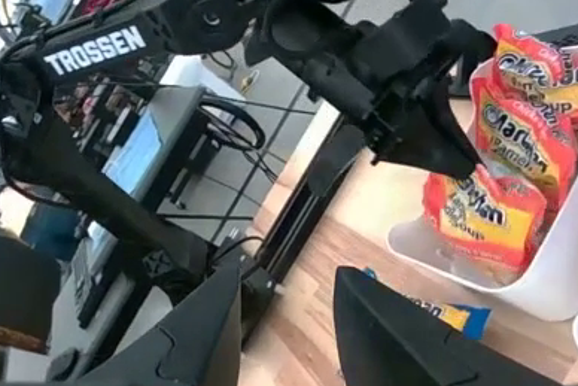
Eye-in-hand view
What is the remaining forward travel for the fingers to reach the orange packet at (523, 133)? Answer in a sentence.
Depth-wise, along the approach, the orange packet at (523, 133) lies in front of the fingers by 9.6 in.
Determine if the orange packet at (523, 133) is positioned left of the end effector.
No.
